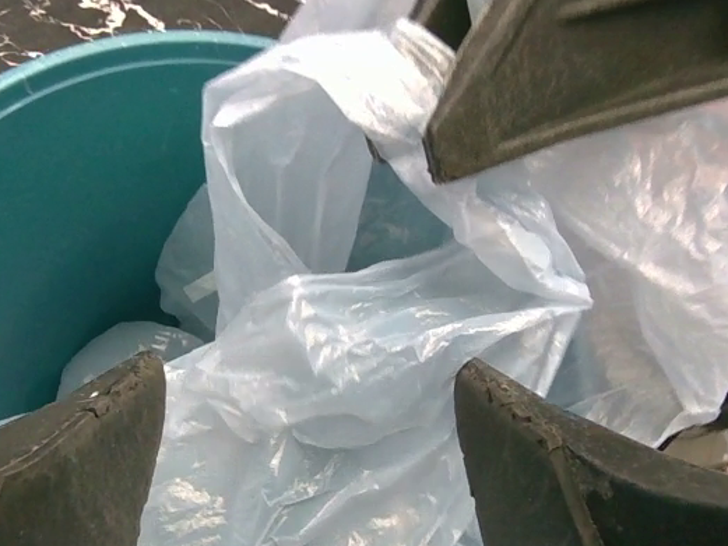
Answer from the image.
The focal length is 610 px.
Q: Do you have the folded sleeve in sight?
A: no
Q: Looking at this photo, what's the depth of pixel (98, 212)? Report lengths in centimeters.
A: about 27.7 cm
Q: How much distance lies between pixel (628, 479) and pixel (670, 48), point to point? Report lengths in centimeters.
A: about 9.3 cm
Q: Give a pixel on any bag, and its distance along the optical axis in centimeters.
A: (365, 360), 15.1 cm
